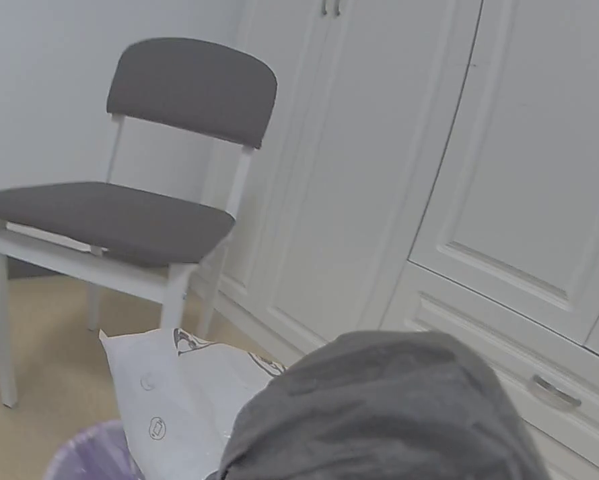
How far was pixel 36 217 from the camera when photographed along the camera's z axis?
1.367 ft

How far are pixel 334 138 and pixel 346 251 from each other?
0.959 ft

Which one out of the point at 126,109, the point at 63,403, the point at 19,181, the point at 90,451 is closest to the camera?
the point at 90,451

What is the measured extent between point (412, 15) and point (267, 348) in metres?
0.992

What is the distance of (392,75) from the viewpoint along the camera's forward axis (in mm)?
803

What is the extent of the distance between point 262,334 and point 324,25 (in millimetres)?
923

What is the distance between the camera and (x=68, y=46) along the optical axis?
0.916 meters

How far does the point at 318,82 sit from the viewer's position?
0.936m

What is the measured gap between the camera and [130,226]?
47.5 cm

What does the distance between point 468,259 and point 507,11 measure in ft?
1.728

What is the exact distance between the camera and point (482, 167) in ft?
2.244

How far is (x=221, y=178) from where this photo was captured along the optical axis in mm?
1179

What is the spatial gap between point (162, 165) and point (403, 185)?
0.955 metres

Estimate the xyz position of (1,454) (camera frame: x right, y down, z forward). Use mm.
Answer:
(-529, 372, 411)

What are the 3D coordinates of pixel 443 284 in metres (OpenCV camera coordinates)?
(0.308, 0.088, 0.723)

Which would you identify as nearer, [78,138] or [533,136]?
[533,136]

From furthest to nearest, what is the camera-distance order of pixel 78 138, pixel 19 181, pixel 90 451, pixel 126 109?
1. pixel 78 138
2. pixel 19 181
3. pixel 126 109
4. pixel 90 451

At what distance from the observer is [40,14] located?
0.812 metres

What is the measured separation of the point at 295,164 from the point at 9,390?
0.895 m

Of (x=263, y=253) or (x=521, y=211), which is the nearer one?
(x=521, y=211)

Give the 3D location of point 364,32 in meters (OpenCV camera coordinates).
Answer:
(0.175, -0.528, 0.845)

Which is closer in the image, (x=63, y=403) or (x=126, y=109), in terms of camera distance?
(x=63, y=403)

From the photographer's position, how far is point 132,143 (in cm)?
120.0
